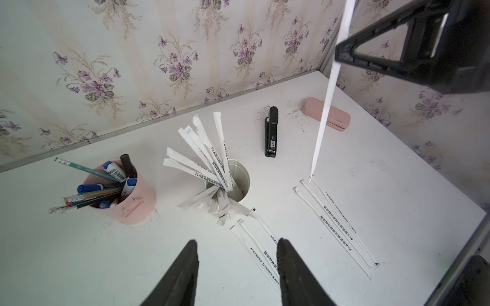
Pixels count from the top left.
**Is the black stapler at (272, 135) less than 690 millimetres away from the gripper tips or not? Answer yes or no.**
yes

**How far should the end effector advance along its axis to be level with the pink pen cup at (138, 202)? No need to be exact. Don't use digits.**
one hundred ninety-five millimetres

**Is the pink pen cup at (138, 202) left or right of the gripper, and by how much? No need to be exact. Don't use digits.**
two hundred two millimetres left

